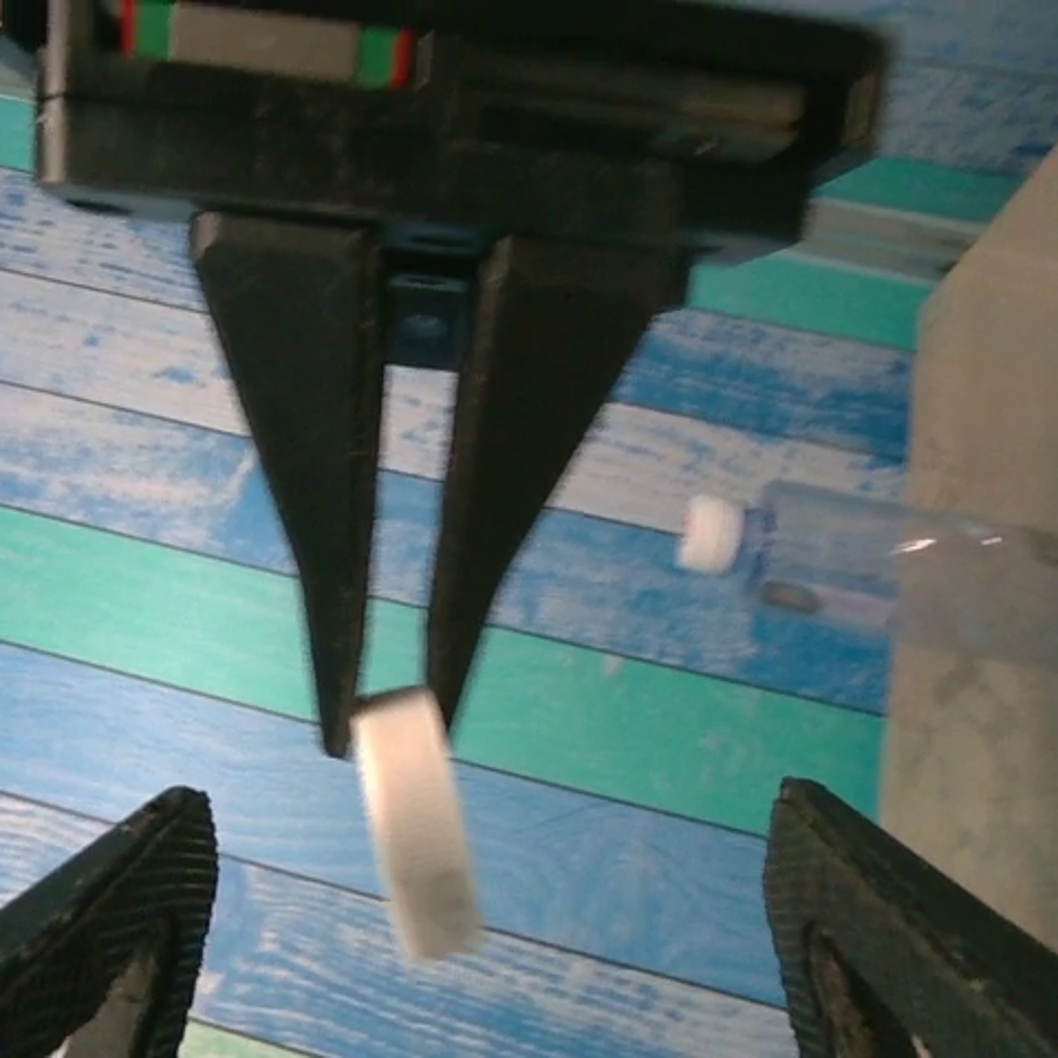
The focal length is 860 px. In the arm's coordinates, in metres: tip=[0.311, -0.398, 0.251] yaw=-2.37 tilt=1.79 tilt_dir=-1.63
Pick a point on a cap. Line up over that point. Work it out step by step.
Cap: pixel (417, 818)
Where the gripper would land: right of the image
Offset right in the image ≈ -0.001 m
Offset up in the image ≈ 0.018 m
Image right, in the arm's axes = (cos(yaw), sin(yaw)) = (cos(-2.37), sin(-2.37)) = (-0.717, -0.697)
Image up, in the arm's axes = (-sin(yaw), cos(yaw)) = (0.697, -0.717)
Move = offset right * image right + offset up * image up = -0.001 * (-0.717, -0.697) + 0.018 * (0.697, -0.717) = (0.013, -0.012) m
Target = tip + move = (0.311, -0.398) + (0.013, -0.012) = (0.324, -0.410) m
Length of the move = sqrt(0.013^2 + (-0.012)^2) = 0.018 m
Lined up before moving (within 0.02 m)? 0.018 < 0.02, so yes
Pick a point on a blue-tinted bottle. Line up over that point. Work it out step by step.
Blue-tinted bottle: pixel (876, 556)
Where the gripper would land: right of the image
Offset right in the image ≈ 0.145 m (measured parallel to the ground, though from here the point appears left of the landing spot)
Offset up in the image ≈ 0.213 m
Image right, in the arm's axes = (cos(yaw), sin(yaw)) = (cos(-2.37), sin(-2.37)) = (-0.717, -0.697)
Image up, in the arm's axes = (-sin(yaw), cos(yaw)) = (0.697, -0.717)
Move = offset right * image right + offset up * image up = 0.145 * (-0.717, -0.697) + 0.213 * (0.697, -0.717) = (0.044, -0.254) m
Target = tip + move = (0.311, -0.398) + (0.044, -0.254) = (0.355, -0.652) m
Length of the move = sqrt(0.044^2 + (-0.254)^2) = 0.258 m
Lined up before moving (within 0.02 m)? 0.258 >= 0.02, so no
